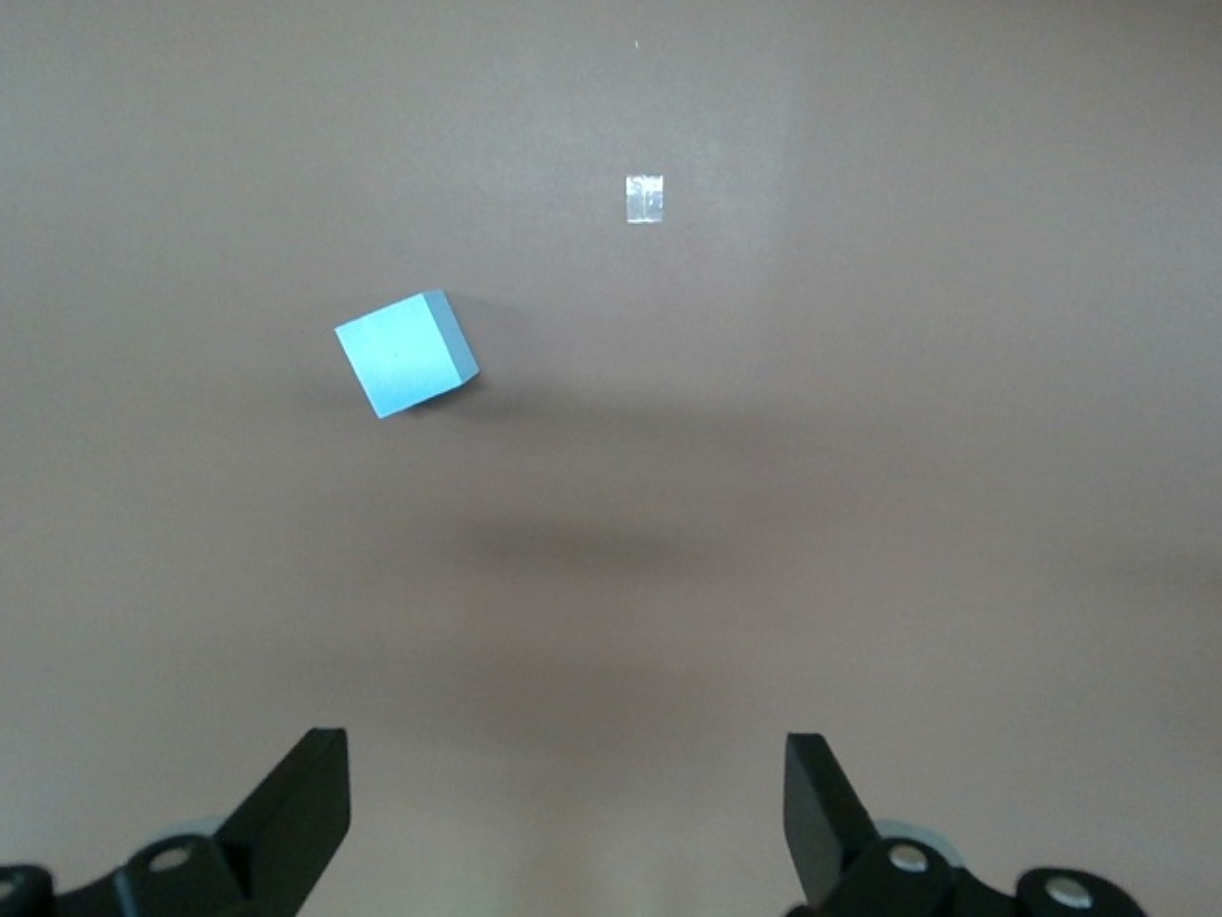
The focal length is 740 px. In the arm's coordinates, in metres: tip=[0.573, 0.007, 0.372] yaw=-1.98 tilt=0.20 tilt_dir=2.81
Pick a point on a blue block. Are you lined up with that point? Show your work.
Blue block: at (409, 354)
Going straight down, the gripper lands at: (592, 402)
Offset right in the image ≈ -0.113 m
Offset up in the image ≈ 0.044 m
Image right, in the arm's axes = (cos(yaw), sin(yaw)) = (cos(-1.98), sin(-1.98)) = (-0.398, -0.917)
Image up, in the arm's axes = (-sin(yaw), cos(yaw)) = (0.917, -0.398)
Move = offset right · image right + offset up · image up = -0.113 · (-0.398, -0.917) + 0.044 · (0.917, -0.398) = (0.085, 0.086) m
Goal = tip + move = (0.573, 0.007) + (0.085, 0.086) = (0.658, 0.093) m
Length of the move = √(0.085² + 0.086²) = 0.121 m
Lined up (within 0.02 m)? 0.121 ≥ 0.02, so no
